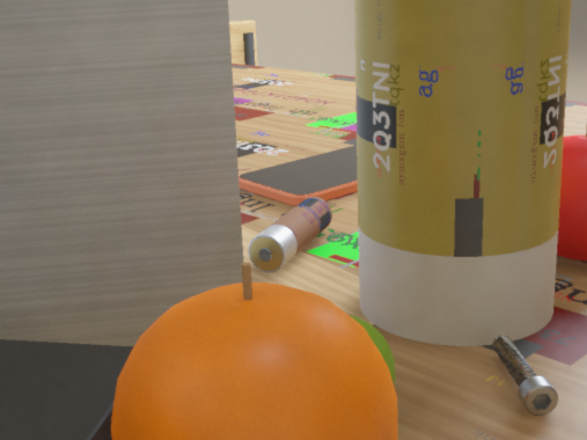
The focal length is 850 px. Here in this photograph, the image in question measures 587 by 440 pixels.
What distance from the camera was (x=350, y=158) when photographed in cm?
63.4

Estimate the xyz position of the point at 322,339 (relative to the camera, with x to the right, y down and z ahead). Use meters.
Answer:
(0.007, 0.031, 0.221)

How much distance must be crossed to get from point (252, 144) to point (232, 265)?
376 millimetres

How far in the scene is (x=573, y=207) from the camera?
0.42 metres

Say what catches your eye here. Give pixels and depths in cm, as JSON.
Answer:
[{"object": "bolt", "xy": [530, 386], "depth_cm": 30.7}, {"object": "battery", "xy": [290, 234], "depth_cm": 45.0}]

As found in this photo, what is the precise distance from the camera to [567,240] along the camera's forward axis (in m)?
0.42

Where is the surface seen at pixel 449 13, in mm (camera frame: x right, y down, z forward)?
(58, -77, 319)

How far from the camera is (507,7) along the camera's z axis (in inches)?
12.52

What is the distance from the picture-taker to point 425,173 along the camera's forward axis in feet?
1.12

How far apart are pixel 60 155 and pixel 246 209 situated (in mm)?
229

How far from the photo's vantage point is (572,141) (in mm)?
433

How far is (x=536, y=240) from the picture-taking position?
356mm

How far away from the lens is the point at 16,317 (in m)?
0.35
